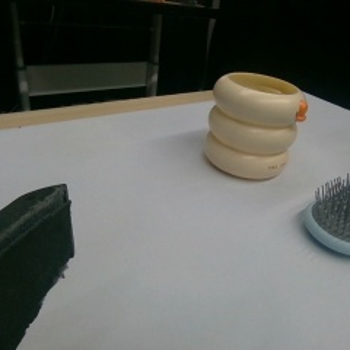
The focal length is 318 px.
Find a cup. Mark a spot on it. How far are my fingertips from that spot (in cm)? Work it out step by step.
Where the fingertips would meet: pixel (225, 196), depth ≈ 11.4 cm
Cup: pixel (254, 126), depth ≈ 32.4 cm
Ahead = object depth − fingertip depth = 32.4 − 11.4 = 21.0 cm
Right of the fingertips ≈ 4.8 cm
Down from the fingertips ≈ -5.7 cm
Total distance = √(ahead² + right² + down²) = √(21.0² + 4.8² + (-5.7)²) = 22.3 cm
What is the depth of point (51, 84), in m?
1.595
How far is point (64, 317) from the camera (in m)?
0.190
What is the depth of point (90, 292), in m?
0.207
